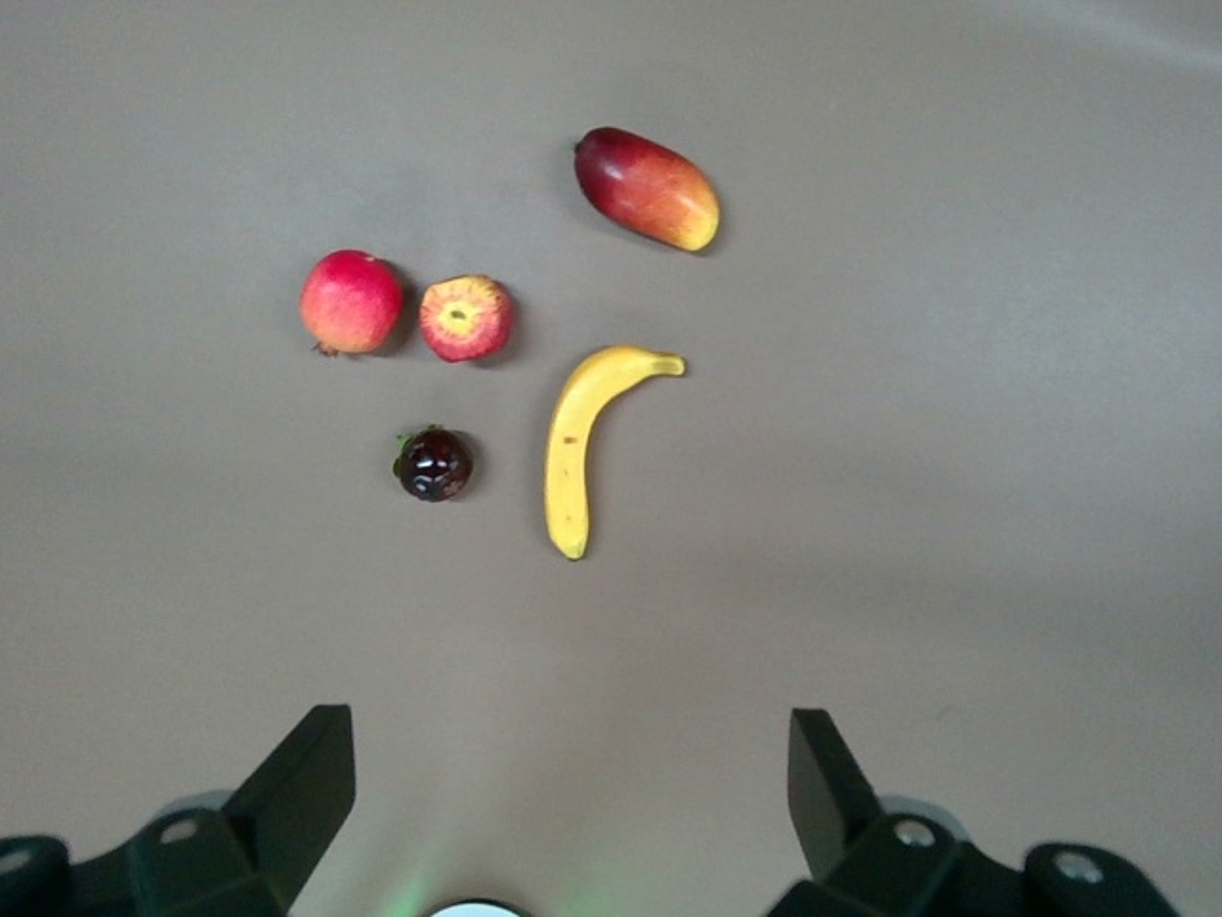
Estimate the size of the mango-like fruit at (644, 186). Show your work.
True span ≈ 11.7 cm
Opposite edges: (576, 156), (718, 220)
Span in pixels = √((718 − 576)² + (220 − 156)²) = 156 px
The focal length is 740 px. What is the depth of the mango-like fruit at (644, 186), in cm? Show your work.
Depth = focal length × true span / span in pixels = 740 × 11.7 / 156 = 55.5 cm
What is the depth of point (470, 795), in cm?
69.8
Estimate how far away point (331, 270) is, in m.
0.554
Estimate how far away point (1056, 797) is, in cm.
67.2
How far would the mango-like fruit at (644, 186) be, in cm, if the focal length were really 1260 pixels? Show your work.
Depth = focal length × true span / span in pixels = 1260 × 11.7 / 156 = 94.5 cm
